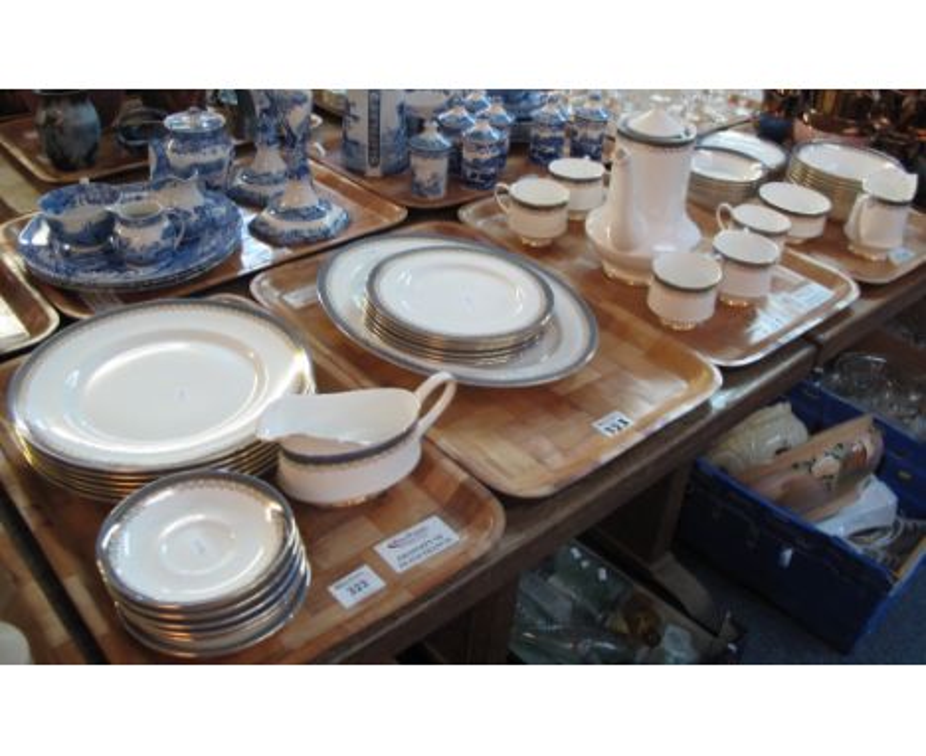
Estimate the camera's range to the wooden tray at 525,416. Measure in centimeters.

~126.6 centimeters

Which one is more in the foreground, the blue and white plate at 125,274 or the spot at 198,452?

the spot at 198,452

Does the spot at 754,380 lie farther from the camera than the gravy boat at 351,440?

yes

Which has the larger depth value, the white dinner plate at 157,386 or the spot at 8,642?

the white dinner plate at 157,386

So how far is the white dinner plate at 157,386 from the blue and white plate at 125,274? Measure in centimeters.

~21.1 centimeters

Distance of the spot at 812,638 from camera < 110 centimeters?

no

